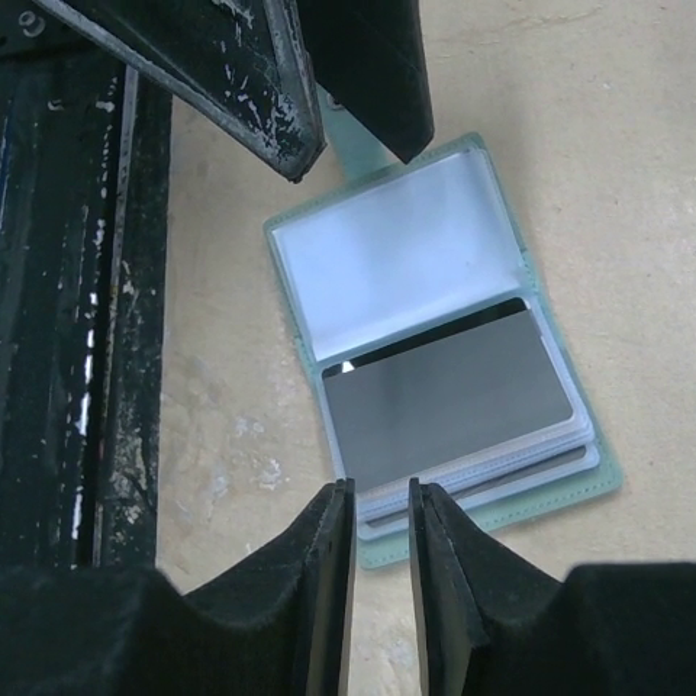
Operator: Let me know the depth of the dark card at (447, 399).
Robot: 237 mm
Operator: sideways move needed to align with the dark card at (447, 399)?
Robot: Right by 25 mm
